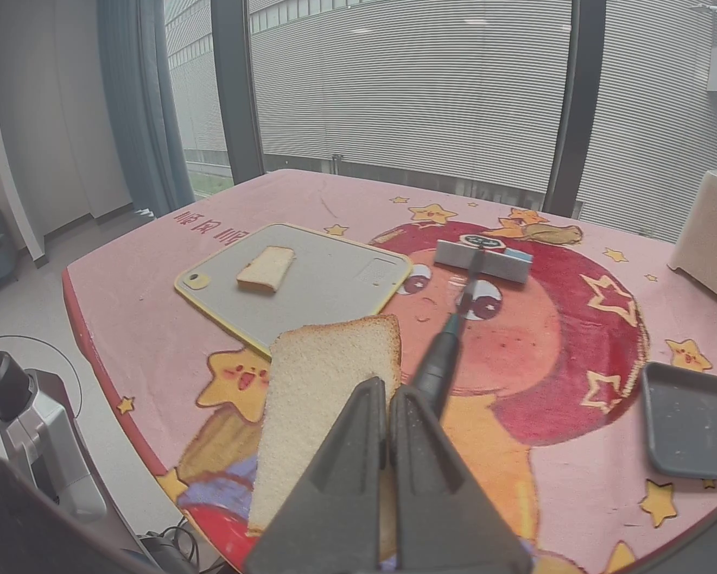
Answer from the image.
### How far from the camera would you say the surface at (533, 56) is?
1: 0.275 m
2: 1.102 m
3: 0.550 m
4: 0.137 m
3

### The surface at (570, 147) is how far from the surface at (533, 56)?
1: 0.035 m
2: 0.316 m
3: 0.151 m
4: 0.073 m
2

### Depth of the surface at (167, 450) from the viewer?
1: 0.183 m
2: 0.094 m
1

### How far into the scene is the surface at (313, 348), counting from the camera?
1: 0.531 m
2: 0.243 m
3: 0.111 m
3

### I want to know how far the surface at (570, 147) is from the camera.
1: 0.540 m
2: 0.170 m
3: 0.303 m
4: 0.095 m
1

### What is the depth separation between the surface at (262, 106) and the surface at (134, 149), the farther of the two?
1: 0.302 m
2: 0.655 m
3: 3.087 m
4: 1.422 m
1

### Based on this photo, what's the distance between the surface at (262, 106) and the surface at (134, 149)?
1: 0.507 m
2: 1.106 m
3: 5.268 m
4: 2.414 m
2

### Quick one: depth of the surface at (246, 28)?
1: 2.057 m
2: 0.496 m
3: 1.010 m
3

